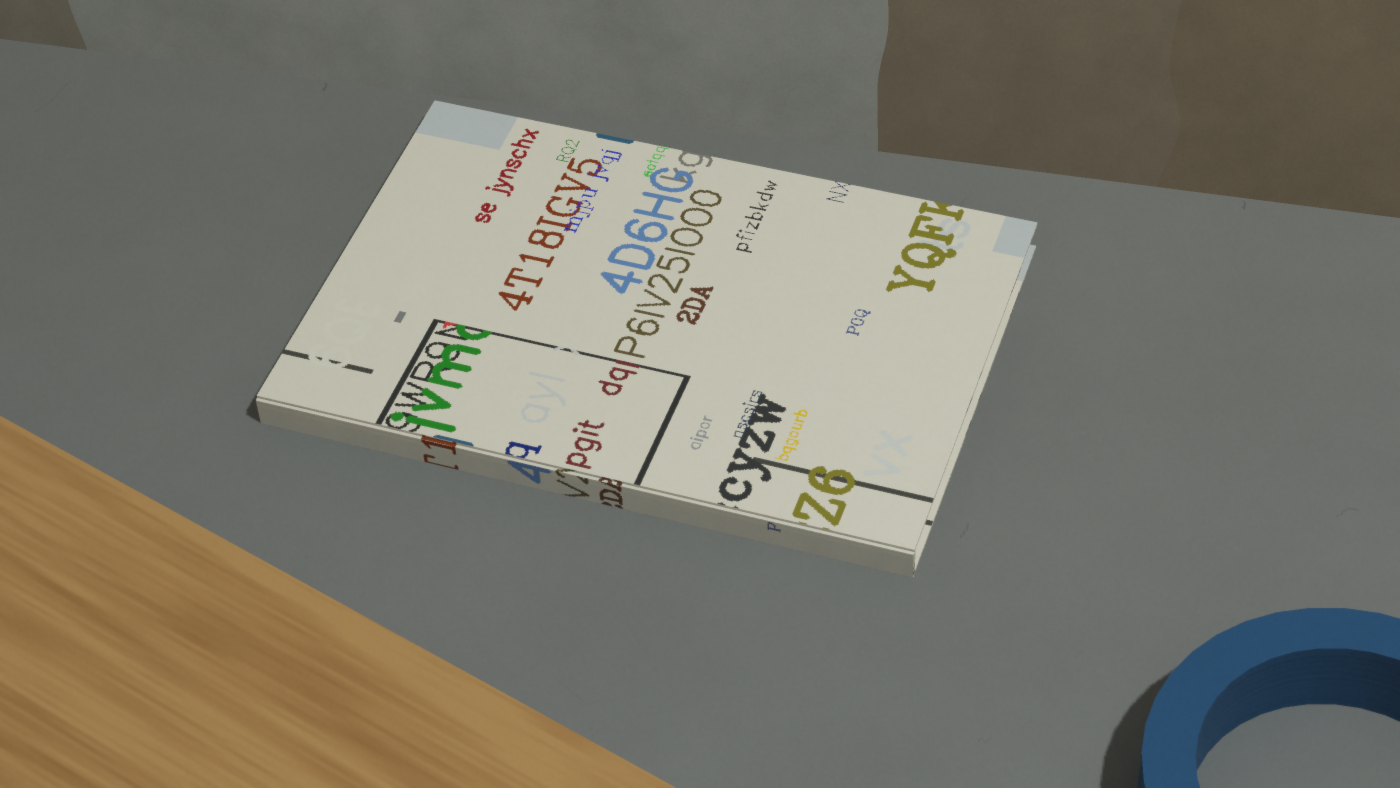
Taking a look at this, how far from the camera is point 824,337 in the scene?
836 millimetres

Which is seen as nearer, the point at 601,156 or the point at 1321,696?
the point at 1321,696

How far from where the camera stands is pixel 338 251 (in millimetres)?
884

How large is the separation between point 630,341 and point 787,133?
1.240 feet

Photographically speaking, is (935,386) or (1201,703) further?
(935,386)

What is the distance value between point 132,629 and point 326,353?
105mm

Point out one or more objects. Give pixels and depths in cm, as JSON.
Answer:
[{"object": "book", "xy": [660, 333], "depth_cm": 83.9}]

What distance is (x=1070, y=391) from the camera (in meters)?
0.832

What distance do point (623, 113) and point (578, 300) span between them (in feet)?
1.227

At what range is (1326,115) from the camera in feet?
3.692

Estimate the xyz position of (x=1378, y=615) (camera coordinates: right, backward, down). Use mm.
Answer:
(176, -741, 58)

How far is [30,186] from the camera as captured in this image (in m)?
0.910

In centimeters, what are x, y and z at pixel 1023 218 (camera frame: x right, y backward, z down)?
(10.0, -88.2, -5.4)

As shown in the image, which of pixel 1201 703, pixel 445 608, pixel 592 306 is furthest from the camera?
pixel 592 306

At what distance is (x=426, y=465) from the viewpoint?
0.822 meters

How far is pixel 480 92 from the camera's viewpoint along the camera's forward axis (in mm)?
1223

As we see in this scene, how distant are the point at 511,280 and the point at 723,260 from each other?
0.064 meters

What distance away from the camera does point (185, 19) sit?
1.232 m
